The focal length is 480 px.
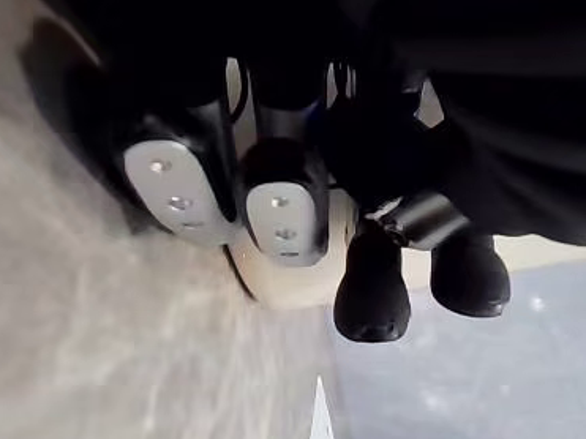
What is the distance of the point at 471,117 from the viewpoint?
0.060 metres

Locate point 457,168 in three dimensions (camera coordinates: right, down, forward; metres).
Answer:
(0.027, -0.008, 0.075)

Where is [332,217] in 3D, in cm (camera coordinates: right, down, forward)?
(1.1, 0.0, 13.1)

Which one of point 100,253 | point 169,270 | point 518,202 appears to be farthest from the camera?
point 169,270

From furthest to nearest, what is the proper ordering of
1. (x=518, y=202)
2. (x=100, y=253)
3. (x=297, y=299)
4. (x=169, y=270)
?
(x=297, y=299), (x=169, y=270), (x=100, y=253), (x=518, y=202)

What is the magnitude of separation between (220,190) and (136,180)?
16 millimetres

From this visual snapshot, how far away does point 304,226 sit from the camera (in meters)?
0.105

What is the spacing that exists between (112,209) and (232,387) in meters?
0.072

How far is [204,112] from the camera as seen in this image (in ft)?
0.296

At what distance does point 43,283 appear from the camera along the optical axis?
72mm

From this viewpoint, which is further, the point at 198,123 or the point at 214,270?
the point at 214,270

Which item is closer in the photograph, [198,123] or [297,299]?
[198,123]

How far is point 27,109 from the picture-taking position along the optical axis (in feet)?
0.258

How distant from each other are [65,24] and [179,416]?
0.263 feet

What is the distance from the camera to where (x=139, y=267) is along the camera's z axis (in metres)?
0.102

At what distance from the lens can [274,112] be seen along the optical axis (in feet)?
0.305

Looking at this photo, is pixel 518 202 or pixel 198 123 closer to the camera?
pixel 518 202

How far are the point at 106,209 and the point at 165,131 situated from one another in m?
0.019

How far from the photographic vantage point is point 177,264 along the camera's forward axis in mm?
121

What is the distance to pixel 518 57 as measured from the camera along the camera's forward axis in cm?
5.1

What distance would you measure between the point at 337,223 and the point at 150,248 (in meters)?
0.054

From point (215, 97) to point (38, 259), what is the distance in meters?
0.040

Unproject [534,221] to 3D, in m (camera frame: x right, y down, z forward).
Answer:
(0.036, 0.000, 0.067)
